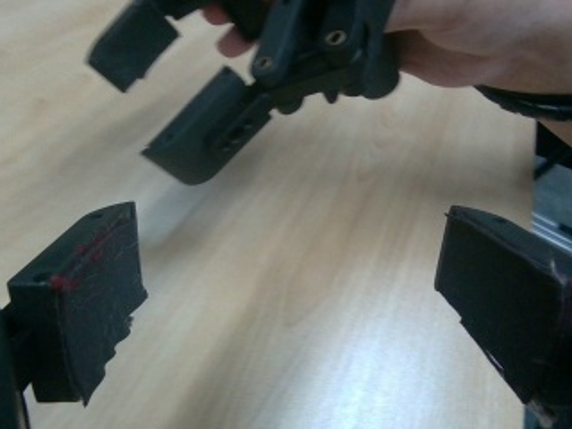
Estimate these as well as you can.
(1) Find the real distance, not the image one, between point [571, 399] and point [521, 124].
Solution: Estimated: 37.7 cm.
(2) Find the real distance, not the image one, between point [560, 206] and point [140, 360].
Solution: Estimated: 162.2 cm.
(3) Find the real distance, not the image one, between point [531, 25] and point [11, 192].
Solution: Estimated: 26.9 cm.
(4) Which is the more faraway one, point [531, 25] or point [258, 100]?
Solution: Point [531, 25] is more distant.
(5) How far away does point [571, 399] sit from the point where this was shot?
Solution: Around 7.3 cm.
